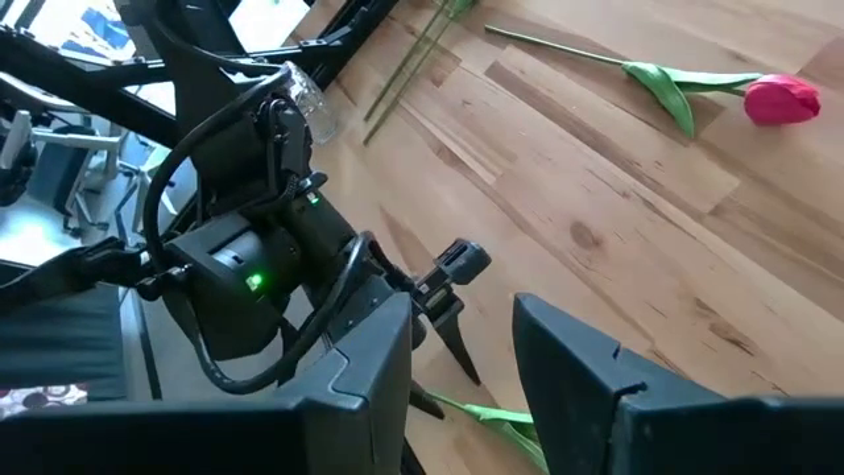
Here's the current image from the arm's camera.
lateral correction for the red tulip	right
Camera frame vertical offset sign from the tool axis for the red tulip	up
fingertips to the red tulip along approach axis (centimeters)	22.7
